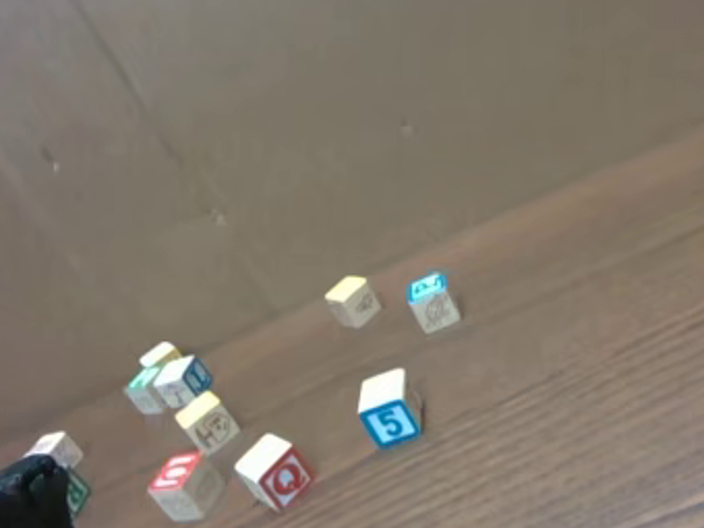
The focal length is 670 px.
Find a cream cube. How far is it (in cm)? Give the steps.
Location: (208, 423)
Opposite edges: (192, 403), (223, 444)
Apparent span = √((223 − 192)² + (444 − 403)²) = 51 px
Physical span ≈ 3.8 cm
Depth = focal length × physical span ÷ apparent span = 670 × 3.8 ÷ 51 = 49.9 cm
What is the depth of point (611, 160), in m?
0.619
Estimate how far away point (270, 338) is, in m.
0.622
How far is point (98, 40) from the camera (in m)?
0.551
